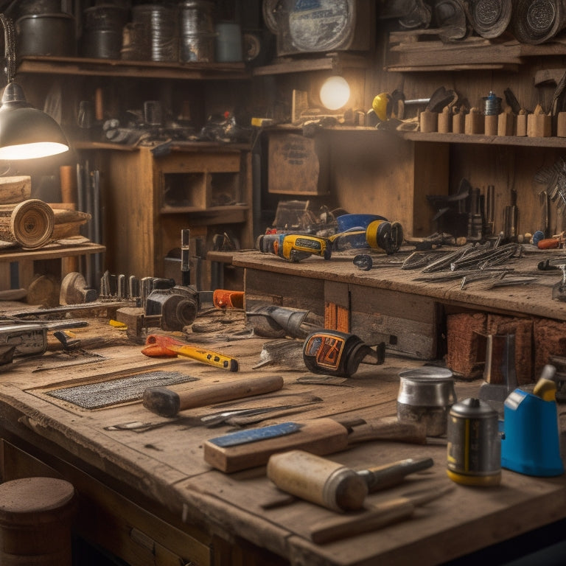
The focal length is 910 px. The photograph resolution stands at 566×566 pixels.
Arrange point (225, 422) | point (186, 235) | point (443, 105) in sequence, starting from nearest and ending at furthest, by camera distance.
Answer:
1. point (225, 422)
2. point (186, 235)
3. point (443, 105)

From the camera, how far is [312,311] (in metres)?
3.24

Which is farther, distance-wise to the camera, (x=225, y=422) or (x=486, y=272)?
(x=486, y=272)

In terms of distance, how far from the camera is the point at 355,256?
11.4ft

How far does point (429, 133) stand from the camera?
165 inches

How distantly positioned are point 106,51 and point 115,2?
1.17 feet

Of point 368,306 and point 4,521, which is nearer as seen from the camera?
point 4,521

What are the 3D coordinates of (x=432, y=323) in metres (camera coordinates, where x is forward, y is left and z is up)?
(2.78, -0.46, -0.12)

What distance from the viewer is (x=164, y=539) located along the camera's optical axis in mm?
2119

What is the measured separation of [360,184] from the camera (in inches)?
194

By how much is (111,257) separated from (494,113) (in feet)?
8.36

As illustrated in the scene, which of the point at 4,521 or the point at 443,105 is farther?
the point at 443,105

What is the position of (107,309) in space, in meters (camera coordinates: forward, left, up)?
(3.51, 0.68, -0.10)

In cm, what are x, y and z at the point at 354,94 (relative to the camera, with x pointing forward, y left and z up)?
(493, -39, 102)

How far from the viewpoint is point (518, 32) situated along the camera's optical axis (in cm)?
389

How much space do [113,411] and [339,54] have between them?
297 centimetres

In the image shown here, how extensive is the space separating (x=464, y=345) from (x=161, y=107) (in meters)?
3.26

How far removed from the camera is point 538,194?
4191 mm

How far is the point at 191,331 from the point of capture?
3.33 m

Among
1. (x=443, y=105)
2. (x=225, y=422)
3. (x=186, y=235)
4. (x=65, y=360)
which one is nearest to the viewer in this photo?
(x=225, y=422)

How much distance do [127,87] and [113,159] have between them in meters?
0.52

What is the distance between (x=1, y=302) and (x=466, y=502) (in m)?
2.68

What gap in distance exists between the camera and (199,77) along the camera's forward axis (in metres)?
5.32
